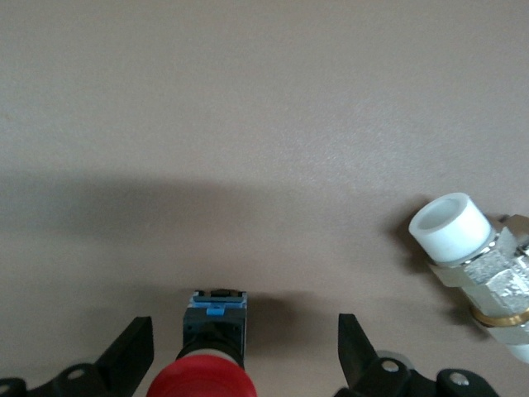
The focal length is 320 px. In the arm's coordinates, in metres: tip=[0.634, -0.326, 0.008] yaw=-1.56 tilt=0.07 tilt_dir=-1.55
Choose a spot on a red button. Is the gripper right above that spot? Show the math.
Red button: pixel (211, 365)
Spot straight below the gripper: (246, 323)
Offset right in the picture: about -0.012 m
Offset up in the picture: about 0.010 m (measured parallel to the ground, though from here the point appears below the landing spot)
Picture right, in the arm's axes = (cos(yaw), sin(yaw)) = (cos(-1.56), sin(-1.56)) = (0.011, -1.000)
Picture up, in the arm's axes = (-sin(yaw), cos(yaw)) = (1.000, 0.011)
Move = offset right * picture right + offset up * picture up = -0.012 * (0.011, -1.000) + 0.010 * (1.000, 0.011) = (0.010, 0.012) m
Target = tip + move = (0.634, -0.326) + (0.010, 0.012) = (0.644, -0.314) m
Length of the move = sqrt(0.010^2 + 0.012^2) = 0.016 m
Lined up (within 0.02 m)? 0.016 < 0.02, so yes
